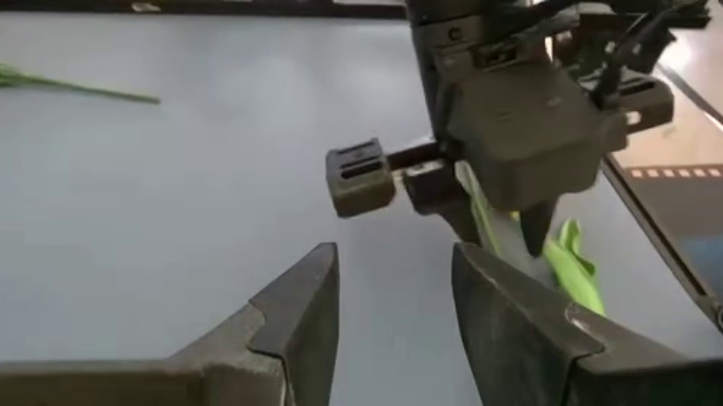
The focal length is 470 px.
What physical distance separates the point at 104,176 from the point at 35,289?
0.094m

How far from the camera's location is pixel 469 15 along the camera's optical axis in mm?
206

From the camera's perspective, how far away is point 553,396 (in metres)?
0.064

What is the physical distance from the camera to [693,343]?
29.0 cm

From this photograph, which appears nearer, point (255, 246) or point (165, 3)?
point (255, 246)

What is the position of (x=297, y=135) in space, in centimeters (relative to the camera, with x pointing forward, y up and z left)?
(38.5, 5.6, 5.3)

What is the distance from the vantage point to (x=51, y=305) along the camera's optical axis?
0.263 metres

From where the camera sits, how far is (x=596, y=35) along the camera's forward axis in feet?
1.948

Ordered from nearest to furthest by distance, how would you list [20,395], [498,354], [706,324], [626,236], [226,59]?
[20,395] → [498,354] → [706,324] → [626,236] → [226,59]

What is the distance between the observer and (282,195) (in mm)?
338

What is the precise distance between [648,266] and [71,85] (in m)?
0.478

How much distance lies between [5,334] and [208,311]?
0.349ft

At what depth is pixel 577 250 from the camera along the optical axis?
0.324 meters

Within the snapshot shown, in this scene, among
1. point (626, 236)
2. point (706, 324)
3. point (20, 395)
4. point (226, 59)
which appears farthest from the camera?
point (226, 59)

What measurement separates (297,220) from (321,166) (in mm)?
57

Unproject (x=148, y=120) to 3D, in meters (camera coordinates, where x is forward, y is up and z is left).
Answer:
(0.378, 0.068, 0.176)

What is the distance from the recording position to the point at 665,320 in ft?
0.983

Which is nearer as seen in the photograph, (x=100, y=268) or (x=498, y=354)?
(x=498, y=354)

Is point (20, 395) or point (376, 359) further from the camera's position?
point (376, 359)

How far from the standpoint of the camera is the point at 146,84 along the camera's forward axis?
41.2cm

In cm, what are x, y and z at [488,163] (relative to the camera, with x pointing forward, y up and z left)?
(19.0, 1.6, -5.1)

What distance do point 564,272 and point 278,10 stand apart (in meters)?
0.408

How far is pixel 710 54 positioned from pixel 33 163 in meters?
2.948
